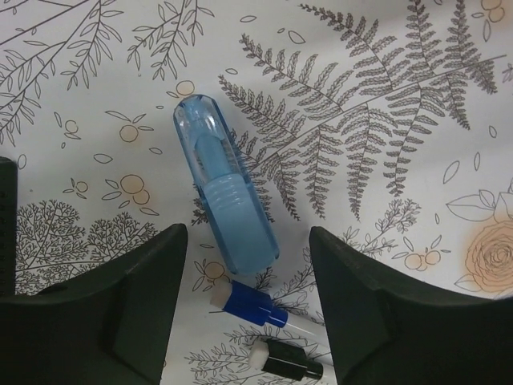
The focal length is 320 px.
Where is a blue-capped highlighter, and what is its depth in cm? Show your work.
Location: (243, 233)
Endpoints: (186, 98), (259, 270)
Size in the image = √((259 - 186)² + (270 - 98)²) = 187 px
Physical size ≈ 8.4 cm
Distance from the camera = focal length · physical size / size in the image = 320 · 8.4 / 187 = 14.4 cm
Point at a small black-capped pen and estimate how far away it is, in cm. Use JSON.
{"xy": [275, 357], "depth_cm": 16.4}
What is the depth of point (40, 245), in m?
0.159
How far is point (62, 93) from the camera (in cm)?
14.1
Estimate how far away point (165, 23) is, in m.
0.135
